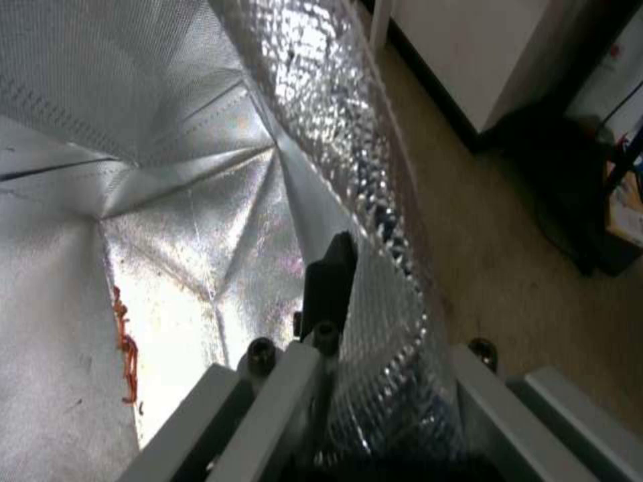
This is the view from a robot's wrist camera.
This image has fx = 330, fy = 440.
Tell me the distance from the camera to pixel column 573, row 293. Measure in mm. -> approx. 803 mm
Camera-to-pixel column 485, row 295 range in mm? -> approx. 771 mm
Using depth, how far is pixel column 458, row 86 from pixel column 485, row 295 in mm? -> approx. 460 mm
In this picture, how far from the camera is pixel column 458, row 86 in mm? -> approx. 928 mm
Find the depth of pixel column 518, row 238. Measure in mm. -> approx. 848 mm
